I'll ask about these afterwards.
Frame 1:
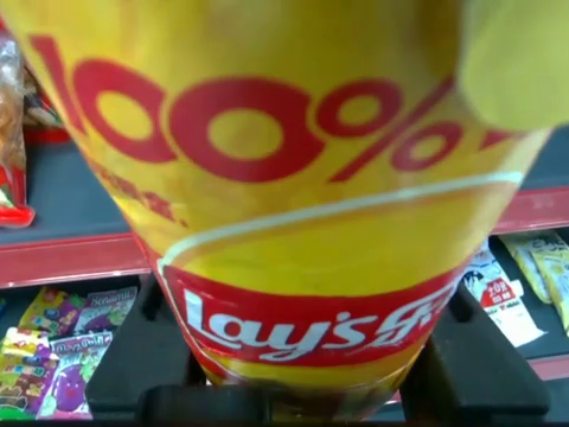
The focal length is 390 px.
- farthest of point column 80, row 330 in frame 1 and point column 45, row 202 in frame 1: point column 80, row 330 in frame 1
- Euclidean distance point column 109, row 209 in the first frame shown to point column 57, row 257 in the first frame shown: 6.2 cm
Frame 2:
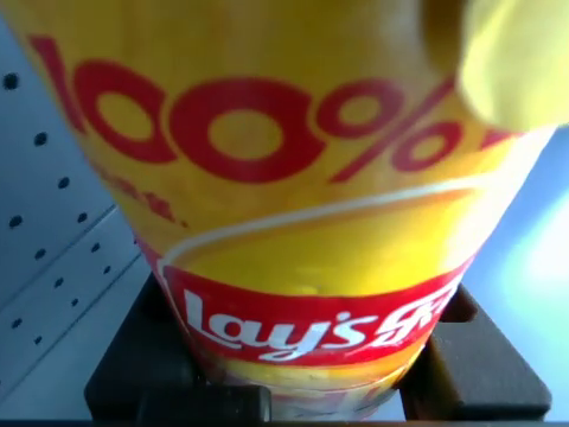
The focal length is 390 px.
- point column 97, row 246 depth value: 21.5 cm
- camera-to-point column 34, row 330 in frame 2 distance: 20.2 cm
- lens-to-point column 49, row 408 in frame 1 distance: 59.9 cm
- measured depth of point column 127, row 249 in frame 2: 23.5 cm
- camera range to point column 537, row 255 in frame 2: 26.4 cm
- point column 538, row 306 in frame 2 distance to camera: 23.8 cm
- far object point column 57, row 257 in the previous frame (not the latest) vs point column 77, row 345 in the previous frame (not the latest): point column 77, row 345 in the previous frame (not the latest)
